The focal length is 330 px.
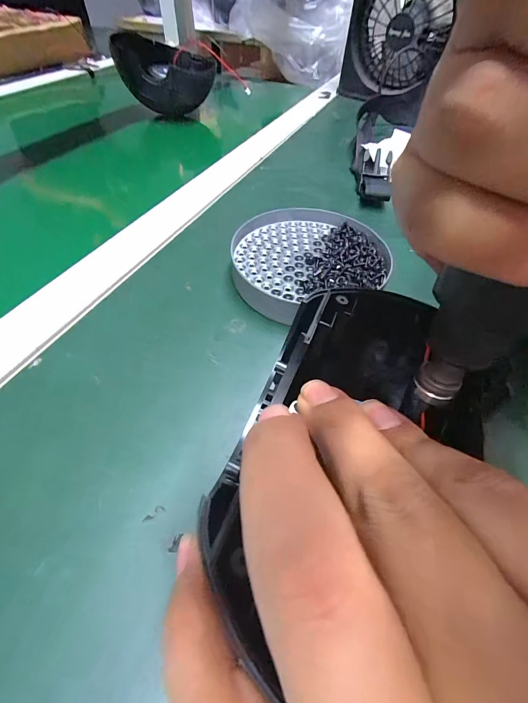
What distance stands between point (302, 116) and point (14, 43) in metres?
0.48

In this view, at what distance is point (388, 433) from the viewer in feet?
0.35

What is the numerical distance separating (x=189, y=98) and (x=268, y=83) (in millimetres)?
360

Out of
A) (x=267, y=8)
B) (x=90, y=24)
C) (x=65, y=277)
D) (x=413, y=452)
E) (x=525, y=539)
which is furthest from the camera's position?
(x=90, y=24)

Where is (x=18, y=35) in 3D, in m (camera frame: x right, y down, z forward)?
(-0.393, -0.506, 0.526)

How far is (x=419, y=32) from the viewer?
0.44 m

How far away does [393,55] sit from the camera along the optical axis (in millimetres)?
480

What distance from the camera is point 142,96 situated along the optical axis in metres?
0.43

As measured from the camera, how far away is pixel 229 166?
37.5 cm

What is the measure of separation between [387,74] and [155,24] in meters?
0.72

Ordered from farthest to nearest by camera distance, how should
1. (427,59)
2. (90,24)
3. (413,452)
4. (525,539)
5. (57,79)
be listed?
(90,24) > (57,79) > (427,59) > (413,452) > (525,539)

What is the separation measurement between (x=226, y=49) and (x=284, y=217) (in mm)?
921

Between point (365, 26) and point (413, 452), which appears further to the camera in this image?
point (365, 26)

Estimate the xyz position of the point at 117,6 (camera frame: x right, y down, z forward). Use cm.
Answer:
(-38.6, -91.1, 86.7)

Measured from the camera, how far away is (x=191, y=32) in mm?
776

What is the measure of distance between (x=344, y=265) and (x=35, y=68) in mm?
712

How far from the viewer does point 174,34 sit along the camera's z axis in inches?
29.45

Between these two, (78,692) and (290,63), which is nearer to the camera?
(78,692)

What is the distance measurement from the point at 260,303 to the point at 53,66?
0.69 meters

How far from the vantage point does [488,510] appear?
6.9cm

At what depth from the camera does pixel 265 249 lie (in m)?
0.25

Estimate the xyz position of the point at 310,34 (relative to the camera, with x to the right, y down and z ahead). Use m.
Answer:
(0.098, -0.669, 0.693)
